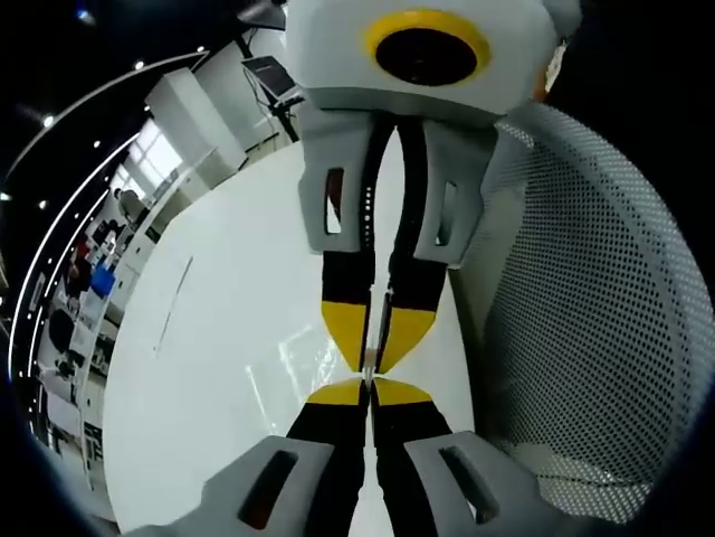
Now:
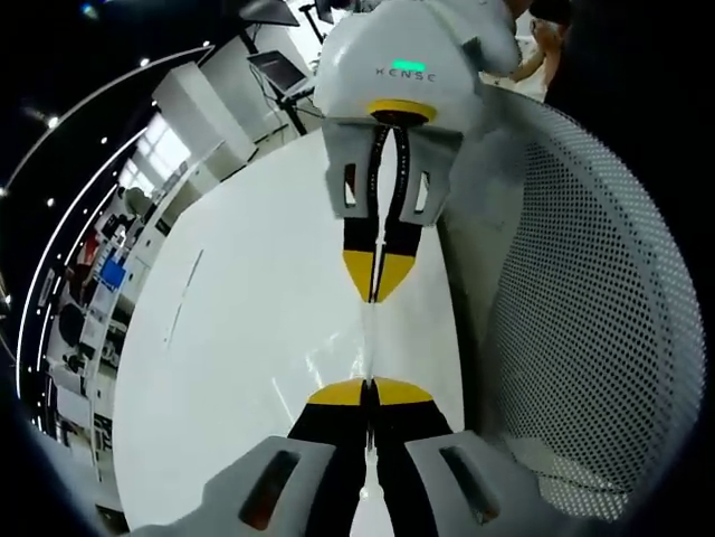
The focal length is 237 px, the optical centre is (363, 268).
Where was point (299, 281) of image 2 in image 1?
[292, 287]
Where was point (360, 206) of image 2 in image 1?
moved
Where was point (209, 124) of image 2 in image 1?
[201, 132]
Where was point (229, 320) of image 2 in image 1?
[219, 328]
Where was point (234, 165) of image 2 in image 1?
[224, 173]
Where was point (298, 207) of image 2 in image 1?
[290, 213]
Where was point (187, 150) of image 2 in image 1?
[178, 157]
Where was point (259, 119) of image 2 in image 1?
[251, 127]
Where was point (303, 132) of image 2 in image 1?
[295, 139]
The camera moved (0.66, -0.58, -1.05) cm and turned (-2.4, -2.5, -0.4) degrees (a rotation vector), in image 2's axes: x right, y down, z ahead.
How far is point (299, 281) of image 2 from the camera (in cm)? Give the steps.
In image 1: (292, 287)
Lens distortion: small
Corrected for the turn = (292, 287) rotated by (2.4, 2.5, 0.4) degrees = (303, 276)
Parallax in y = 276 - 281 = -5 px, too small to triangulate
Depth ≈ 32.3 cm
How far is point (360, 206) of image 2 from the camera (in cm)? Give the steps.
In image 1: it moved, so can't triangulate
Depth ≈ 14.8 cm
